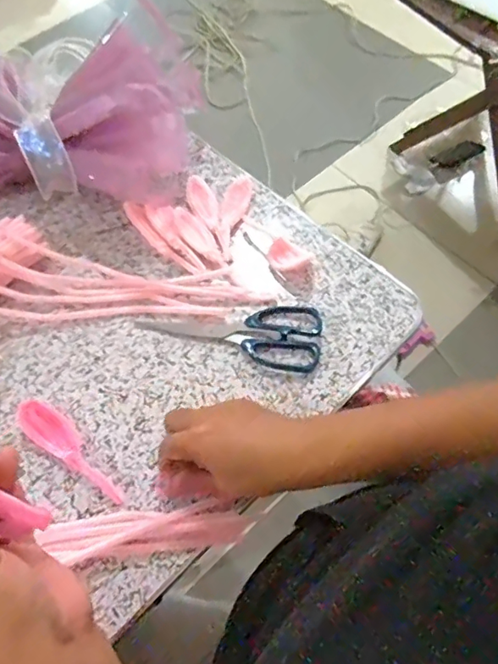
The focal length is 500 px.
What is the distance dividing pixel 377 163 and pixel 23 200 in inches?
46.58

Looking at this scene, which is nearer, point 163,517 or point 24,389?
point 163,517

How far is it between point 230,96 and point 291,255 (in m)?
1.351

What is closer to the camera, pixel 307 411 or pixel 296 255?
pixel 307 411

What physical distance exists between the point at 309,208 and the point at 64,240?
101.7 cm

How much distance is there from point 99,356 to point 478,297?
109.7cm

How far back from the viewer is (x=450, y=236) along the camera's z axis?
1382 millimetres

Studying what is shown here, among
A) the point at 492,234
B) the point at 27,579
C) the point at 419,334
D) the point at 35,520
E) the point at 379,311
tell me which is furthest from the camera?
the point at 492,234

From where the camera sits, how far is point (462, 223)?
1.406 m

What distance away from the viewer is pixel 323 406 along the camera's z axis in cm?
46.8

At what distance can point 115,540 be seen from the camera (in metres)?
0.410

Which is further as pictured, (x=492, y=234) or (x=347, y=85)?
(x=347, y=85)

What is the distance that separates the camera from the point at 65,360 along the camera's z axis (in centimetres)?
49.4

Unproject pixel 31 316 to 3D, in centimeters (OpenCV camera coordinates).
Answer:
(-22.1, -1.6, 50.9)

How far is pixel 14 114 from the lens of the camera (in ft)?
1.698

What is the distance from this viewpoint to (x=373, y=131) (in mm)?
1567

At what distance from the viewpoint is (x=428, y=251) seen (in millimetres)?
1378

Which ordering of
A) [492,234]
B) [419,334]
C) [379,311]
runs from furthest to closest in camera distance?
[492,234] → [419,334] → [379,311]

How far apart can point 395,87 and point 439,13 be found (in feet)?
3.042

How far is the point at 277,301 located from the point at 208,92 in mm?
1424

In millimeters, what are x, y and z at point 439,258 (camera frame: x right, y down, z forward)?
(519, -200, 1369)

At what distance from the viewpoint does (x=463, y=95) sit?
1804 millimetres

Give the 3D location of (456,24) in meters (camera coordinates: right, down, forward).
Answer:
(0.417, -0.615, 1.005)
